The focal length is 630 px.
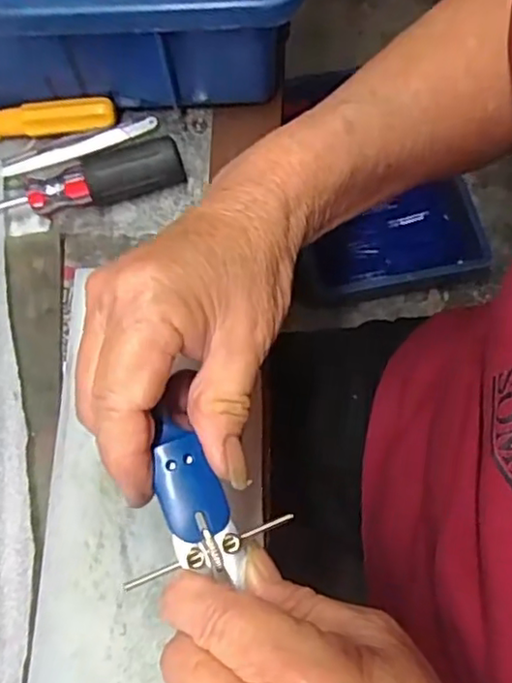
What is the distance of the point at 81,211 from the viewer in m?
0.349

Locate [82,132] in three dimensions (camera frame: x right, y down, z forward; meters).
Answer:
(-0.093, -0.111, 0.365)

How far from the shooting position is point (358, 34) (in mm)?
1374

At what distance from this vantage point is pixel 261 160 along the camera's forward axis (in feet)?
0.798

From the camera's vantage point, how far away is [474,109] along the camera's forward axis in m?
0.268

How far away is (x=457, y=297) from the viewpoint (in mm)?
1094

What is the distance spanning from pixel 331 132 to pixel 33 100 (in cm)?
19.7

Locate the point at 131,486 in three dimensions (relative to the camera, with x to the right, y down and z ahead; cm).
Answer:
(-4.0, 4.8, 20.5)

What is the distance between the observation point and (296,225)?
9.44 inches

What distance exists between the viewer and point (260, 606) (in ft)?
0.593

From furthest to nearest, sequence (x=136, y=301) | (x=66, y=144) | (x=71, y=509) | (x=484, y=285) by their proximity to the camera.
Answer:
1. (x=484, y=285)
2. (x=66, y=144)
3. (x=71, y=509)
4. (x=136, y=301)

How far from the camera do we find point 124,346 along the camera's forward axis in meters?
0.195

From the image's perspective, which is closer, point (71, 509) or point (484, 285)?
point (71, 509)

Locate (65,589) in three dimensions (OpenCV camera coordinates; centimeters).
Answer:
(-7.8, 10.3, 25.4)

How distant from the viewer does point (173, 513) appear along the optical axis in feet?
0.673

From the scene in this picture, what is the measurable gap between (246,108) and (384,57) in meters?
0.114

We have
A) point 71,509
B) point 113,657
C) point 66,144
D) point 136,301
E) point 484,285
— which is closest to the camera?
point 136,301

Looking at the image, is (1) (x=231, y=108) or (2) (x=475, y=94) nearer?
(2) (x=475, y=94)

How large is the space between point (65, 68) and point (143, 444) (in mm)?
232

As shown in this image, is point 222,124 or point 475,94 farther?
point 222,124

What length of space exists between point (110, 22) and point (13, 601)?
0.842 ft

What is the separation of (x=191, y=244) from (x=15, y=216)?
181 mm

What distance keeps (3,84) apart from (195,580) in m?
0.285
